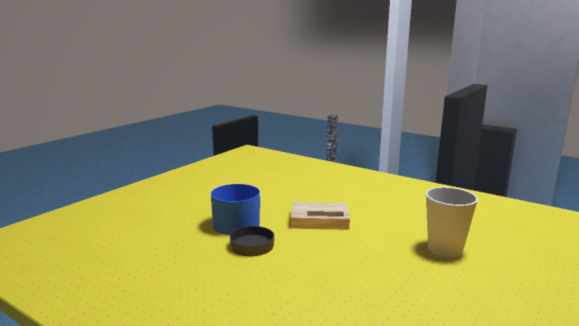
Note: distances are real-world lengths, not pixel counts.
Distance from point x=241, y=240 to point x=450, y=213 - 38.7cm
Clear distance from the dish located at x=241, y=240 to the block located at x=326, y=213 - 6.4cm
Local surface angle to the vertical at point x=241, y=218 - 1 degree
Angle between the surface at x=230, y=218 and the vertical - 1 degree
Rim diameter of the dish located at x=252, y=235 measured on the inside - 8.0cm
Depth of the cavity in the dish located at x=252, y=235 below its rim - 1.8cm
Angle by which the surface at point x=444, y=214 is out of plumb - 7 degrees
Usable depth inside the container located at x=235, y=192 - 6.9cm
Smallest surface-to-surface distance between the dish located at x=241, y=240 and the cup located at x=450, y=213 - 28.3cm
